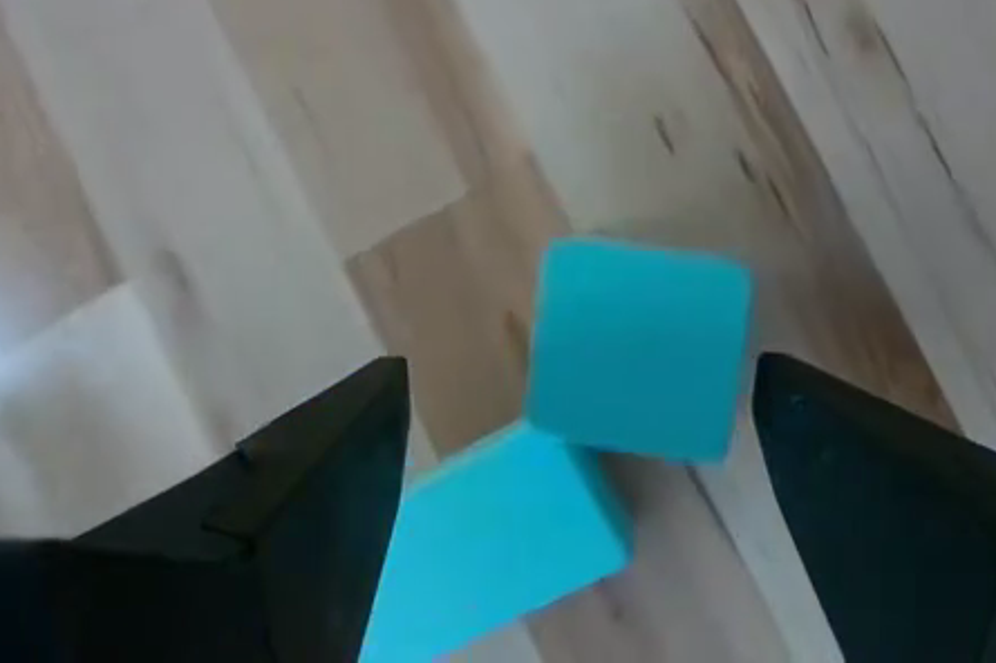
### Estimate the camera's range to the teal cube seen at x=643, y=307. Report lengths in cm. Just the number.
10.0

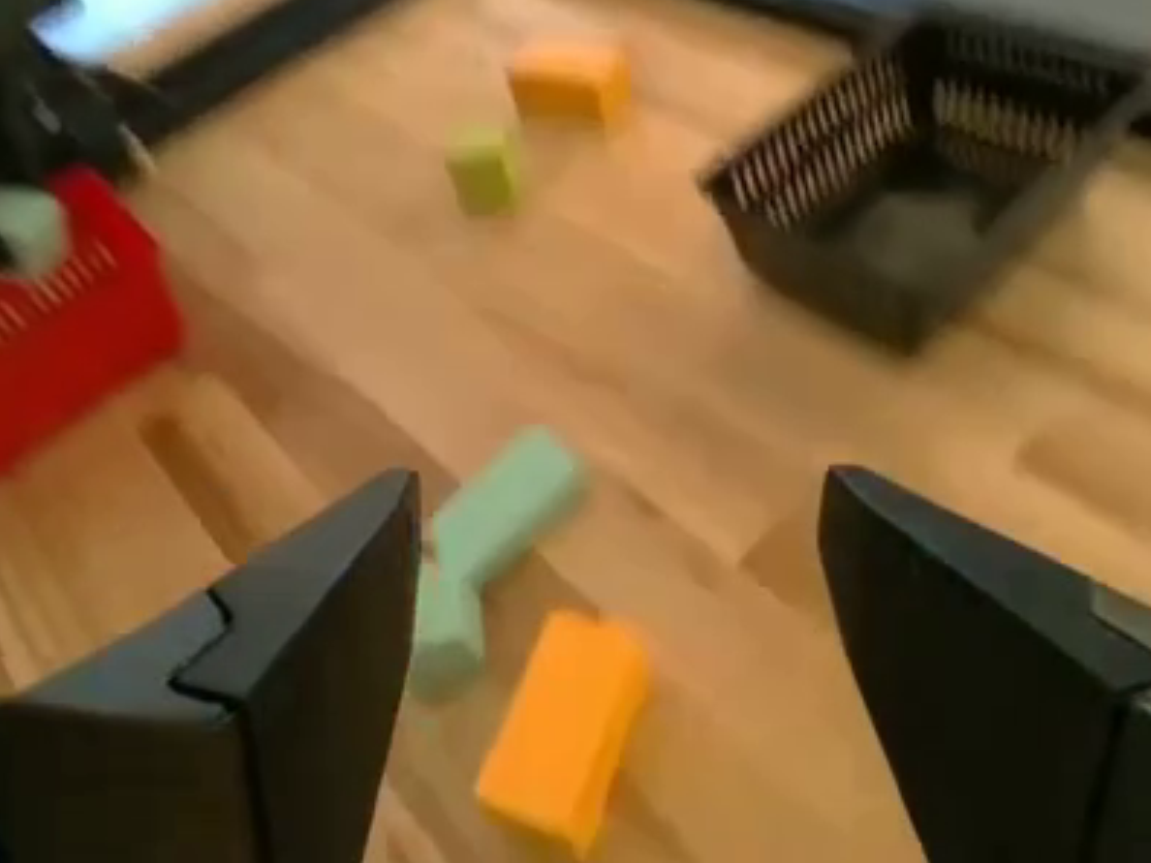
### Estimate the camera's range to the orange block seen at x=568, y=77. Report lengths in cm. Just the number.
51.5

